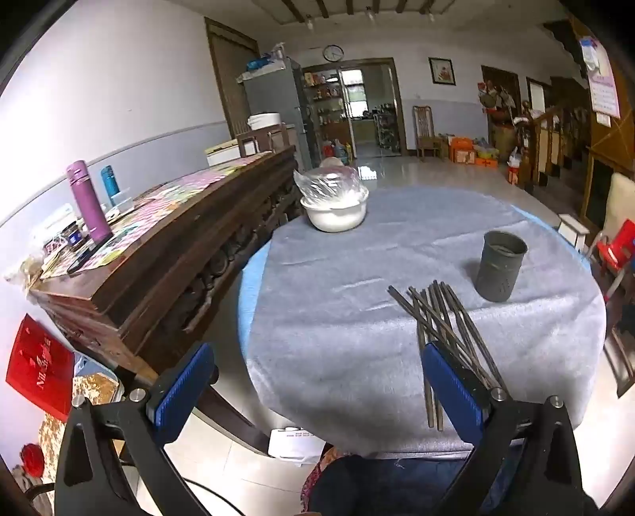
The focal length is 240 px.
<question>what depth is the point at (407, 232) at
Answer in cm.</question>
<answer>~45.9 centimeters.</answer>
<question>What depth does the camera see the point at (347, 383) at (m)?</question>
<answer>~0.247 meters.</answer>
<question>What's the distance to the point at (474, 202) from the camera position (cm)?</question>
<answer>~50.7 centimeters.</answer>
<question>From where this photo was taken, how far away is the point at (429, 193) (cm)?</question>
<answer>~59.1 centimeters.</answer>
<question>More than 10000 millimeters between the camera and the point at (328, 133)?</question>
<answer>No.</answer>
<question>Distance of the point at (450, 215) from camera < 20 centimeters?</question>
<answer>No.</answer>
